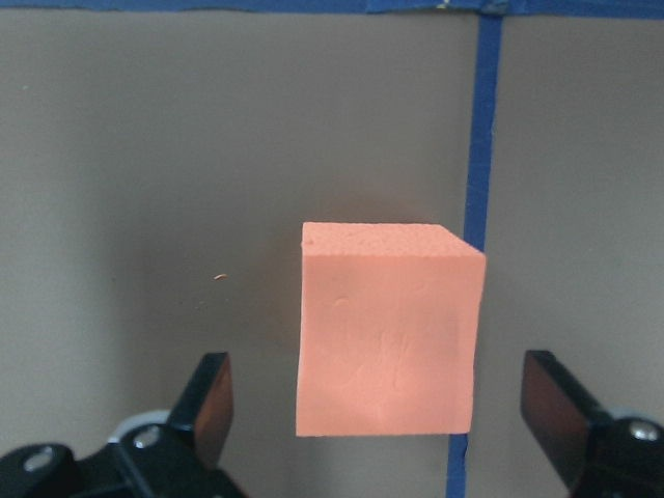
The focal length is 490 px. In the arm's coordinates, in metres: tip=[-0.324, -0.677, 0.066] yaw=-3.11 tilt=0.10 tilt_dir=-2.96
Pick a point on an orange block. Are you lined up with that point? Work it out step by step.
Orange block: pixel (392, 291)
Where the gripper would land: (375, 365)
Gap right in the image ~ 0.005 m
Gap up in the image ~ 0.026 m
Image right, in the arm's axes = (cos(yaw), sin(yaw)) = (cos(-3.11), sin(-3.11)) = (-1.000, -0.032)
Image up, in the arm's axes = (-sin(yaw), cos(yaw)) = (0.032, -1.000)
Move = gap right * image right + gap up * image up = 0.005 * (-1.000, -0.032) + 0.026 * (0.032, -1.000) = (-0.004, -0.026) m
Goal = tip + move = (-0.324, -0.677) + (-0.004, -0.026) = (-0.328, -0.703) m
Length of the move = sqrt((-0.004)**2 + (-0.026)**2) = 0.026 m
Lined up (within 0.02 m)? 0.026 >= 0.02, so no
